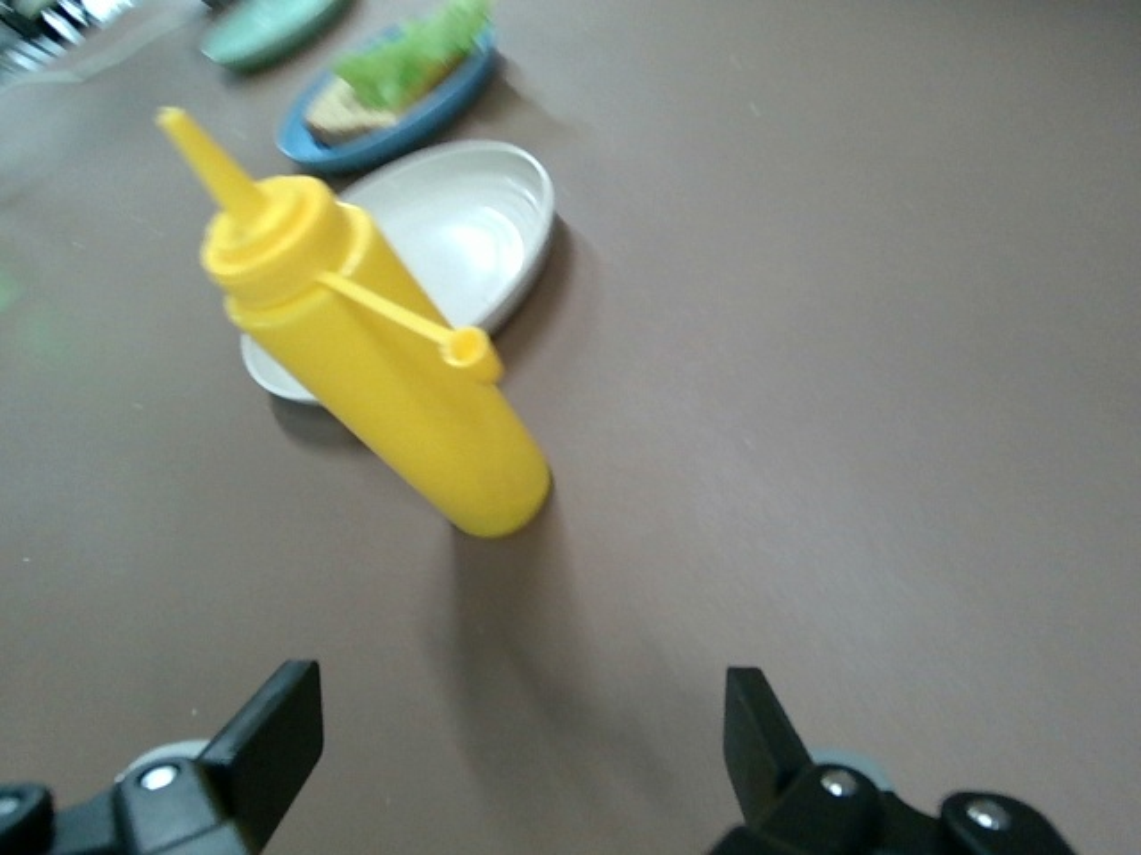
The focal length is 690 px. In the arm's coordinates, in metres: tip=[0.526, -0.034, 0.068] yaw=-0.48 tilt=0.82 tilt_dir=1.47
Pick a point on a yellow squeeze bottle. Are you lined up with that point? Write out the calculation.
Yellow squeeze bottle: pixel (314, 284)
Going straight down, the gripper lands at: (622, 739)
Error right in the image ≈ -0.030 m
Error up in the image ≈ 0.084 m
Image right, in the arm's axes = (cos(yaw), sin(yaw)) = (cos(-0.48), sin(-0.48)) = (0.887, -0.462)
Image up, in the arm's axes = (-sin(yaw), cos(yaw)) = (0.462, 0.887)
Move = error right × image right + error up × image up = -0.030 × (0.887, -0.462) + 0.084 × (0.462, 0.887) = (0.012, 0.088) m
New position = tip + move = (0.526, -0.034) + (0.012, 0.088) = (0.538, 0.054) m
Distance to move = √(0.012² + 0.088²) = 0.089 m
Lined up (within 0.02 m)? 0.089 ≥ 0.02, so no
